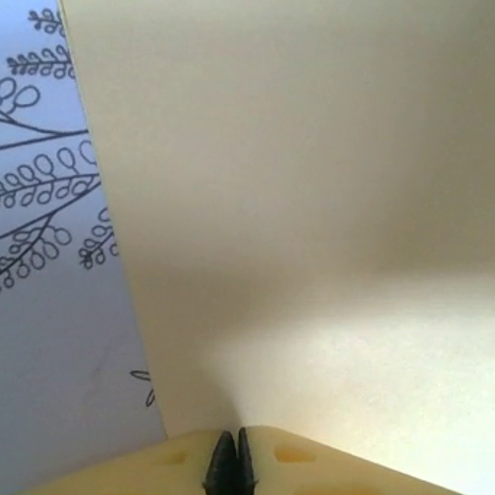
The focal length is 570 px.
I need to know whether the paper near (358, 157) is less than 2 cm from the hand's fingertips. (yes/no)
No
